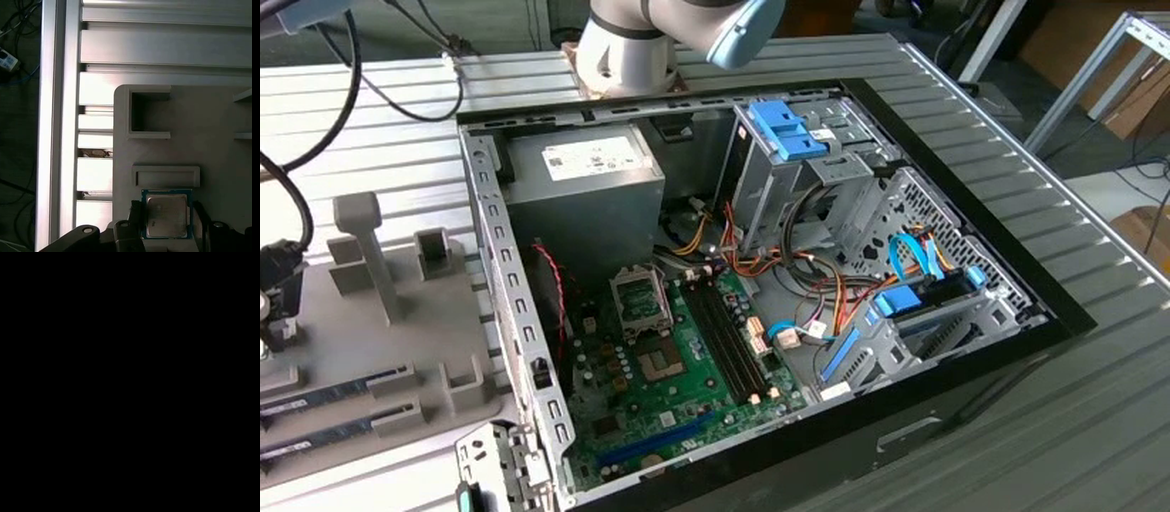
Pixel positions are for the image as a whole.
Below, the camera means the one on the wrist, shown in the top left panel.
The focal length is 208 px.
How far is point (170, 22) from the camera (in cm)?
19.6
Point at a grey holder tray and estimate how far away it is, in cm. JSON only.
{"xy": [220, 152], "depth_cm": 18.7}
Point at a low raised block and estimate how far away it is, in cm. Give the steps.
Location: (165, 176)
Edge pixels: (131, 176), (199, 177)
Span in the image = sqrt((199 - 131)**2 + (177 - 176)**2) = 68 px
Real span ~ 5.7 cm
Distance from the camera = focal length * real span / span in the image = 208 * 5.7 / 68 = 17.4 cm
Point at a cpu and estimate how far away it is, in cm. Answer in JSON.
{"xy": [166, 214], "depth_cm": 14.9}
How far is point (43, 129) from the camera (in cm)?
19.1
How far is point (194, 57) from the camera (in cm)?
19.5
